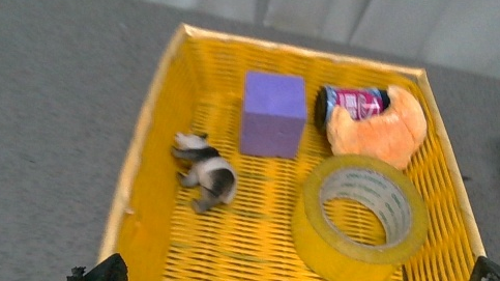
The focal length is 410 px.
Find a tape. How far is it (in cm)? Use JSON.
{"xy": [353, 264], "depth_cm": 32.4}
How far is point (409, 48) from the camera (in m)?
0.583
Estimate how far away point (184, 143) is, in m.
0.379
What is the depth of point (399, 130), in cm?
40.3
